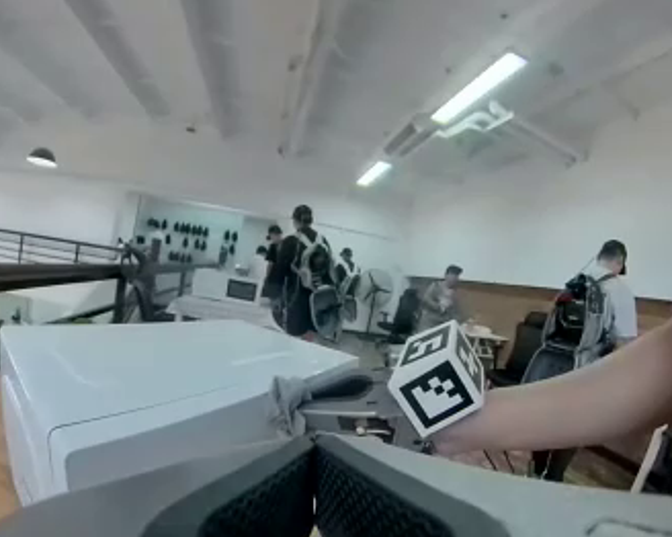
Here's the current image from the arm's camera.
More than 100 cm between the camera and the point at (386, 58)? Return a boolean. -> True
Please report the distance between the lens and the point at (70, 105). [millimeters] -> 4045 mm or so.
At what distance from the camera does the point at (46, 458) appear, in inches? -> The depth is 5.9 in.
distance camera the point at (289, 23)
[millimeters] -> 2703 mm.
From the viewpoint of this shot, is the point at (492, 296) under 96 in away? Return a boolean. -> False
